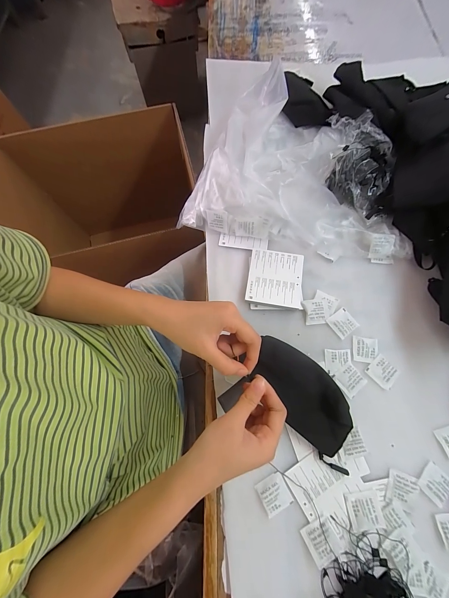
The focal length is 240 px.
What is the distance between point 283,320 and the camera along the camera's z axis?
0.40 meters

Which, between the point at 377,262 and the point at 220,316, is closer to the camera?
the point at 220,316

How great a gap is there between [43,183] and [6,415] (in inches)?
43.86

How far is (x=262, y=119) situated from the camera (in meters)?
0.46

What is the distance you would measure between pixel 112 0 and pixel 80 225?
1222mm

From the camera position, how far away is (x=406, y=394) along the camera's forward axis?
1.181 feet

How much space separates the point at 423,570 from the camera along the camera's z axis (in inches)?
11.65

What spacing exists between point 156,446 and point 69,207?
1.12 metres

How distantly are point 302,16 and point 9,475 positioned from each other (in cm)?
110.5

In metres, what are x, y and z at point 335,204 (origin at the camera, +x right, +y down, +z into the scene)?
(0.199, -0.170, 0.430)

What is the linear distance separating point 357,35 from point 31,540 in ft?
3.62

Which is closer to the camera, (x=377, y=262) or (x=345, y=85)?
(x=377, y=262)

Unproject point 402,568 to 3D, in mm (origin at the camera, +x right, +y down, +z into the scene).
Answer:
(214, 325, 292)

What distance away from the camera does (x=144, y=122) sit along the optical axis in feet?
2.61

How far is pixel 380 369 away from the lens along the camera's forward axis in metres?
0.37

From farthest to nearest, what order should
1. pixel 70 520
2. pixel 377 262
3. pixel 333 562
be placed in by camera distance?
pixel 377 262 → pixel 333 562 → pixel 70 520

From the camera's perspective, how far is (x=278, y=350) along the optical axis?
35.2 cm

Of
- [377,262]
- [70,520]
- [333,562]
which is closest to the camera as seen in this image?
[70,520]

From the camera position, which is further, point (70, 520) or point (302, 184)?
point (302, 184)

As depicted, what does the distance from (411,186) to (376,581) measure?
0.53 metres

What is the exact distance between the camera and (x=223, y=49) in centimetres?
62.8

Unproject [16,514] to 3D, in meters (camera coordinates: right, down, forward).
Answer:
(-0.151, 0.157, 0.175)

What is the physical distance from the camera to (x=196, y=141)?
66.94 inches
